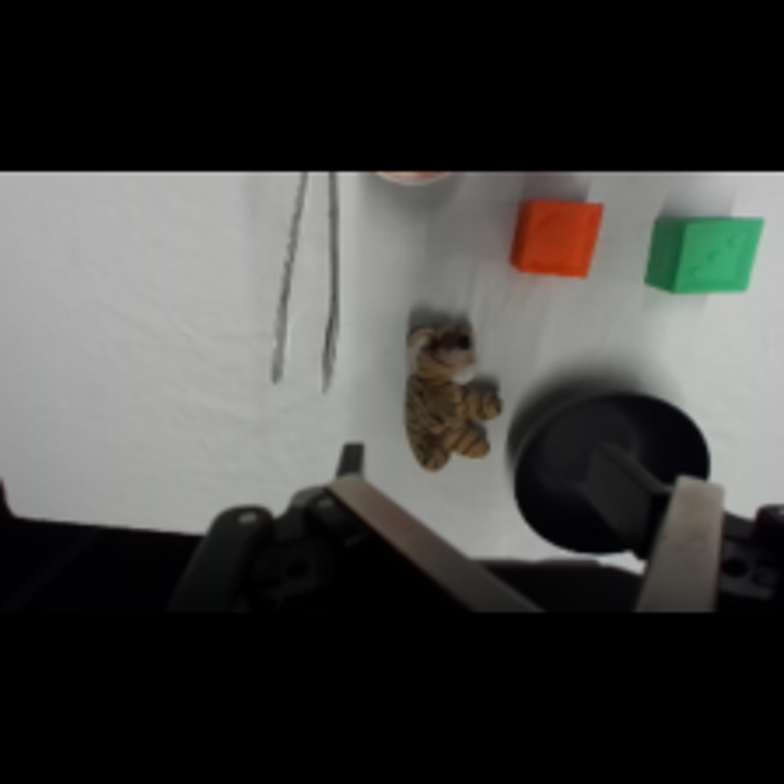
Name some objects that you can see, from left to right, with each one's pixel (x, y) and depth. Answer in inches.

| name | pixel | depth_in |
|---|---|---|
| tiger plush toy | [446, 414] | 14.4 |
| black bowl | [551, 463] | 17.5 |
| orange block | [558, 239] | 13.0 |
| green block | [694, 253] | 12.7 |

